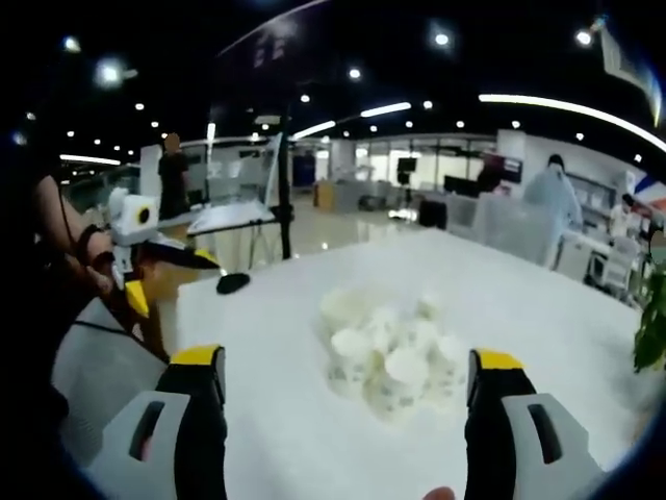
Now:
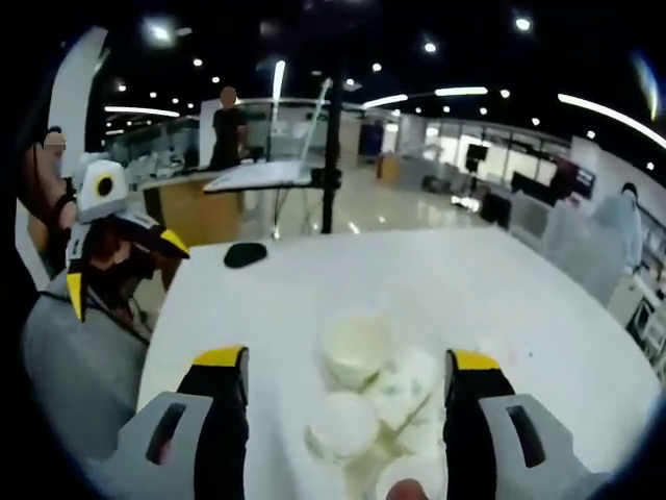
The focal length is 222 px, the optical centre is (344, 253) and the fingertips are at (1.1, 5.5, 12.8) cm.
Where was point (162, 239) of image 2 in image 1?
[197, 256]
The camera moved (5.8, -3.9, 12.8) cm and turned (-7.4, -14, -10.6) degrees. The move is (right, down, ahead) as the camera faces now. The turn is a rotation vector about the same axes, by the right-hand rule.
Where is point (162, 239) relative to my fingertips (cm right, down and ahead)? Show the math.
Same point in image 1: (197, 256)
Lens distortion: too large to triangulate
Depth by eye ≈ 20.0 cm
Right of the camera ≈ -21.9 cm
Down from the camera ≈ -1.8 cm
From the fingertips = (right, down, depth) − fingertips = (-21.9, -1.8, 20.0) − (1.1, 5.5, 12.8) = (-23.0, -7.3, 7.2) cm
Between the fingers? no
